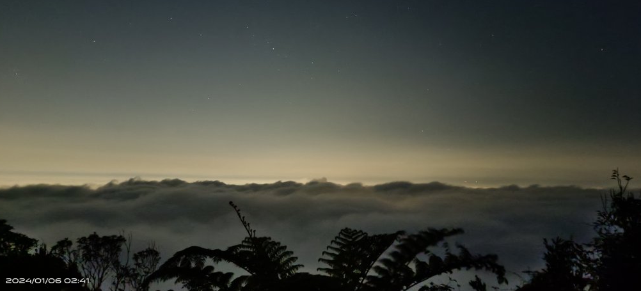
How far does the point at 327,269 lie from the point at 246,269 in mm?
1583

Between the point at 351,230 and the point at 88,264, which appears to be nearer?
the point at 351,230

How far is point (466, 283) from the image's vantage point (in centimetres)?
665

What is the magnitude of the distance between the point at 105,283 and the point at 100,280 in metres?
1.90

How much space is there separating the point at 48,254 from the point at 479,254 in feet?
40.8

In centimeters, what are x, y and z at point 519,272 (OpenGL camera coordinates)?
(395, -254, -645)

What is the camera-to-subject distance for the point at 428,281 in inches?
274

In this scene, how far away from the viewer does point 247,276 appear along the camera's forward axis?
5.89 metres

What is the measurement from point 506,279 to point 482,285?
1.71m

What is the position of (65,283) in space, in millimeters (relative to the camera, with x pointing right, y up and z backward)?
(-5868, -3201, -7483)

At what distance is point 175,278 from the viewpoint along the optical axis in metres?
5.95

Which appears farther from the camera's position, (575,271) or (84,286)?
(84,286)

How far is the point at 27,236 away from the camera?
11480 mm

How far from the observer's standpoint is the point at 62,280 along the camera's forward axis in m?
7.92

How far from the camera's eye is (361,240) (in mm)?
6343

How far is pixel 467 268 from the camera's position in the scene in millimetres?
4718

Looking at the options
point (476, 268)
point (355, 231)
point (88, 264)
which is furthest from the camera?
point (88, 264)

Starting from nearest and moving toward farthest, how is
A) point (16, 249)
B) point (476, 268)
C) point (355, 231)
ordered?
point (476, 268) < point (355, 231) < point (16, 249)

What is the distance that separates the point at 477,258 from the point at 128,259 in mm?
29524

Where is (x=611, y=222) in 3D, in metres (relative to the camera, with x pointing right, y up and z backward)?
(6.36, -1.71, -7.09)

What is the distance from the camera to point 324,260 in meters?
6.65

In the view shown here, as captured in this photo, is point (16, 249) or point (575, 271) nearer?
point (575, 271)

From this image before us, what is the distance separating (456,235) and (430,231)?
39 cm
